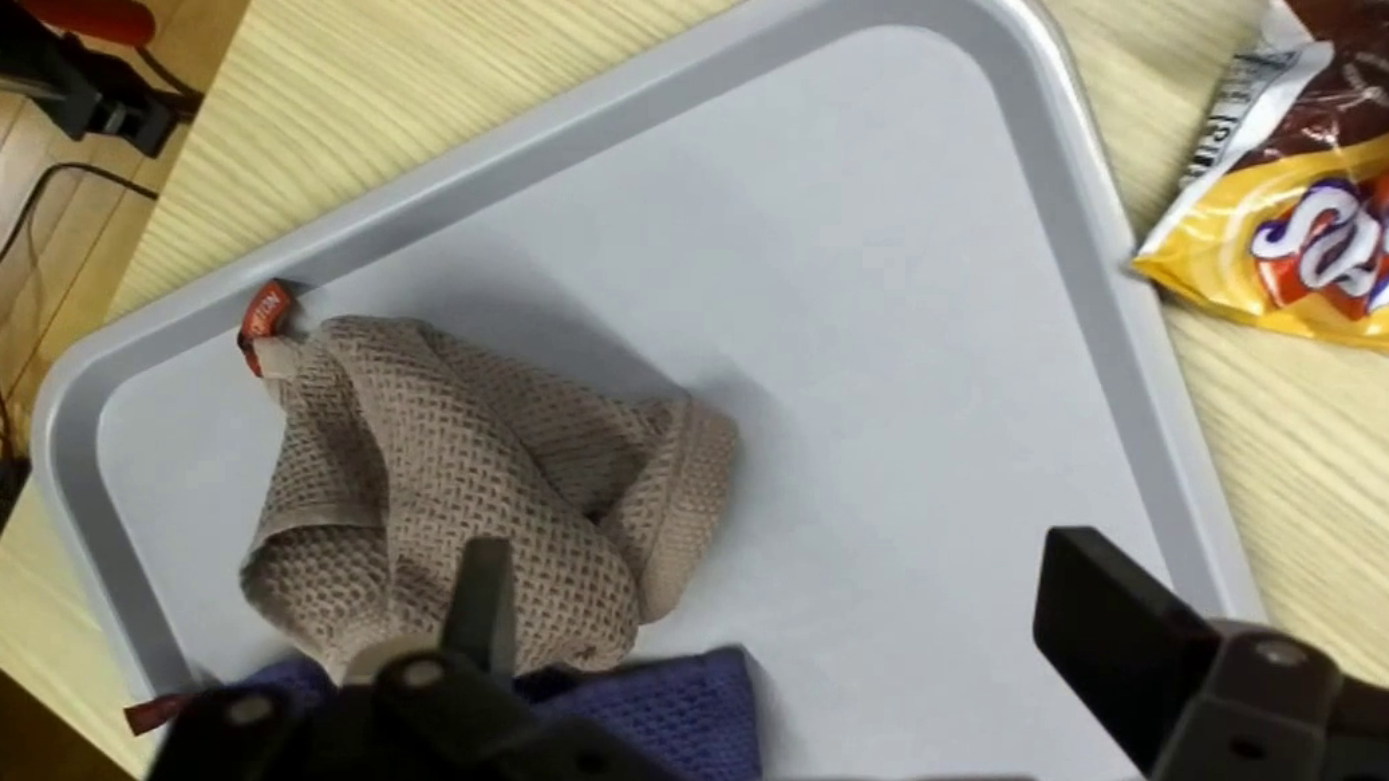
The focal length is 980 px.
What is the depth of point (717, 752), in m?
0.345
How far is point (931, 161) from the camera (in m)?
0.312
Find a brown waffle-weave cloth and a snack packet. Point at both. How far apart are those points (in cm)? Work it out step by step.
Brown waffle-weave cloth: pixel (478, 458), depth ≈ 29.1 cm
Snack packet: pixel (1314, 216), depth ≈ 26.9 cm
Offset across the image ≈ 24.2 cm
Depth offset = 29.1 − 26.9 = 2.2 cm
Distance = √(offset across the image² + depth offset²) = √(24.2² + 2.2²) = 24.3 cm
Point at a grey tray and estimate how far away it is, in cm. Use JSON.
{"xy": [865, 326], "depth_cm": 32.6}
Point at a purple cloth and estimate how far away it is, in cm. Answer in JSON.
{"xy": [691, 720], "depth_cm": 35.3}
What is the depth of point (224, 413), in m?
0.396
